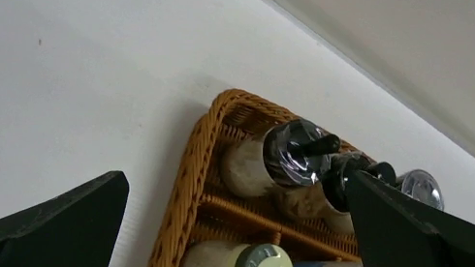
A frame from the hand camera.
The distance separating the brown wicker divided tray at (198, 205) from the fingertips is 20.6 cm.
